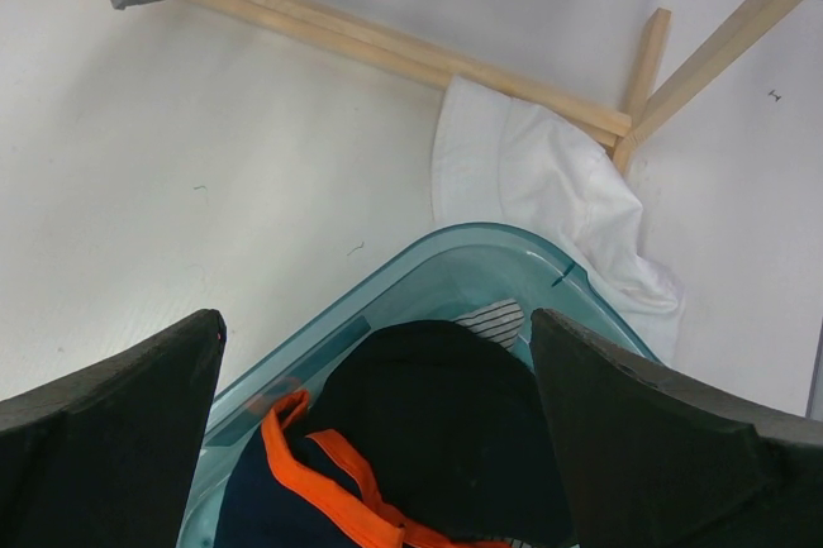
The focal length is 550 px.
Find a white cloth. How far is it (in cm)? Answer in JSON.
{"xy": [526, 174], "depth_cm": 42.1}
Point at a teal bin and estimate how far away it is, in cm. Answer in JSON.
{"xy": [474, 265], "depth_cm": 36.3}
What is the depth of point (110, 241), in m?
0.427
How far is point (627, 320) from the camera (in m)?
0.373
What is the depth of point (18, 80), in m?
0.459
